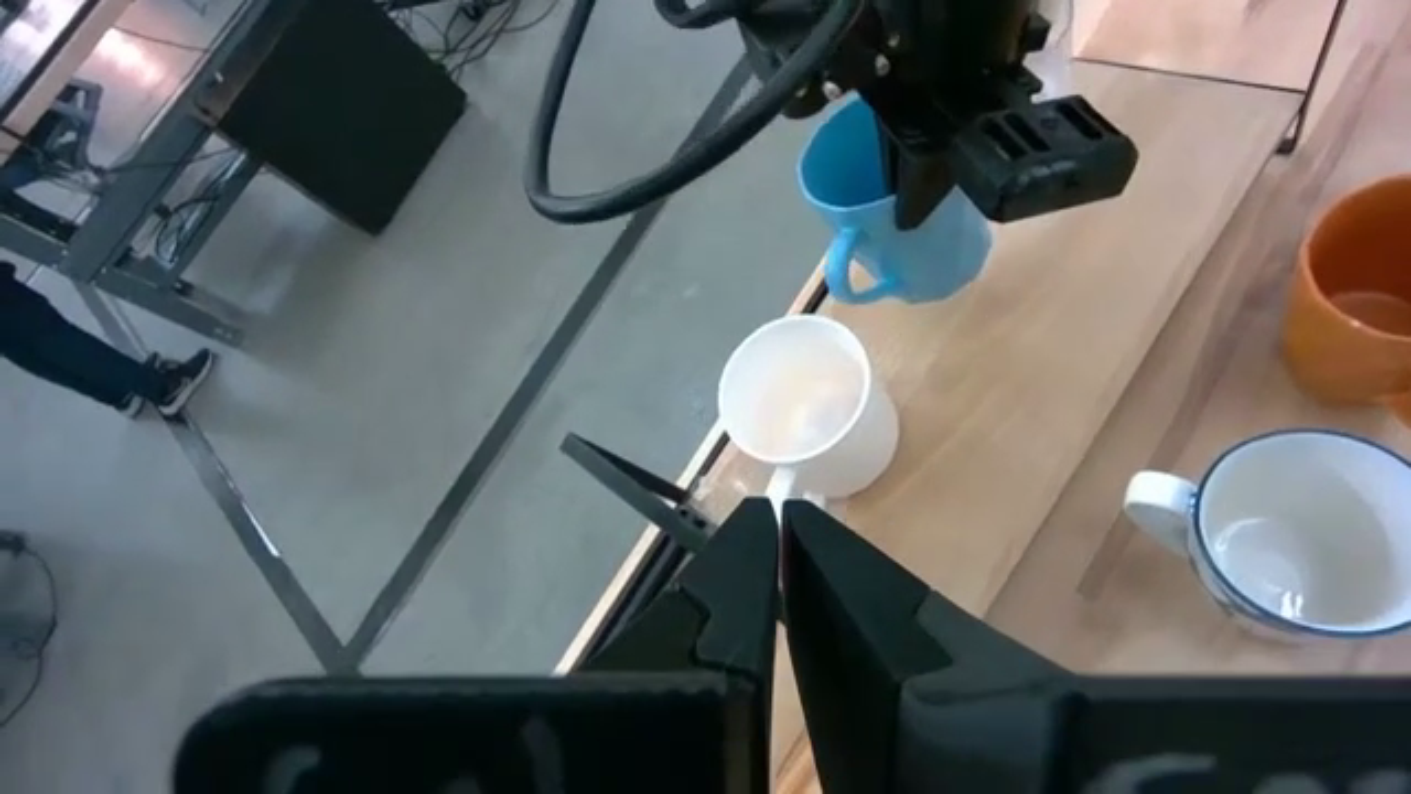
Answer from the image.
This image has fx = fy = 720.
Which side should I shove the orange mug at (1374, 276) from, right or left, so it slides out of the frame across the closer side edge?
left
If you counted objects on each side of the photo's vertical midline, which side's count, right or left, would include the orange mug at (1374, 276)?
right
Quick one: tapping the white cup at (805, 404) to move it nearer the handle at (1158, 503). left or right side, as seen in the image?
left
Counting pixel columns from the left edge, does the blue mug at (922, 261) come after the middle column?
yes
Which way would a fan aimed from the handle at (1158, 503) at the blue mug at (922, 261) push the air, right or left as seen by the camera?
left
